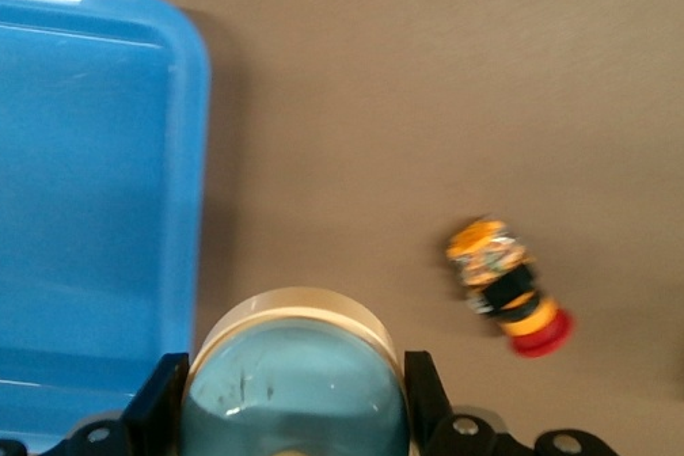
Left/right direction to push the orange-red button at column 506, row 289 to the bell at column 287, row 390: left.
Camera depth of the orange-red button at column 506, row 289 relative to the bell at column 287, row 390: farther.
